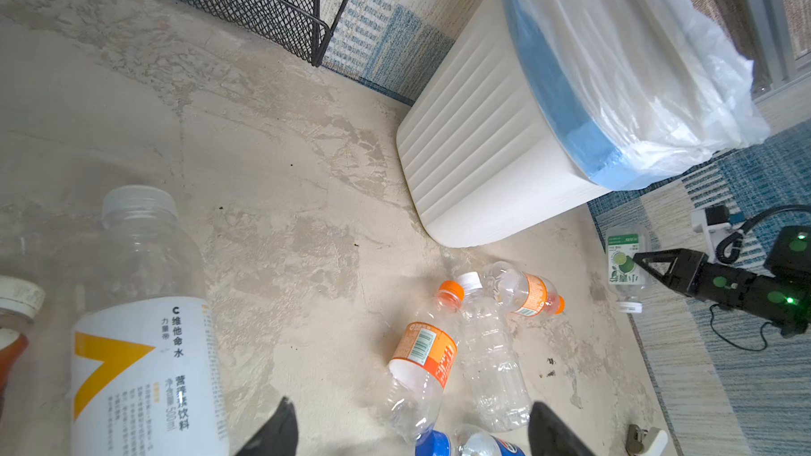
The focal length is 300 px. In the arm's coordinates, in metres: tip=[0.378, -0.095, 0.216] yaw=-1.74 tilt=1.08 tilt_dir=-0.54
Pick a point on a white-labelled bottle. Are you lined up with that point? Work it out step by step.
White-labelled bottle: pixel (150, 444)
Going straight down, the gripper lands at: (271, 420)
Offset right in the image ≈ -0.068 m
Offset up in the image ≈ -0.010 m
Image right, in the arm's axes = (cos(yaw), sin(yaw)) = (cos(-1.74), sin(-1.74)) = (-0.168, -0.986)
Image up, in the arm's axes = (-sin(yaw), cos(yaw)) = (0.986, -0.168)
Move = offset right × image right + offset up × image up = -0.068 × (-0.168, -0.986) + (-0.010) × (0.986, -0.168) = (0.002, 0.069) m
Goal = tip + move = (0.378, -0.095) + (0.002, 0.069) = (0.380, -0.026) m
Distance to move = √(0.002² + 0.069²) = 0.069 m
Lined up (within 0.02 m)? 0.069 ≥ 0.02, so no
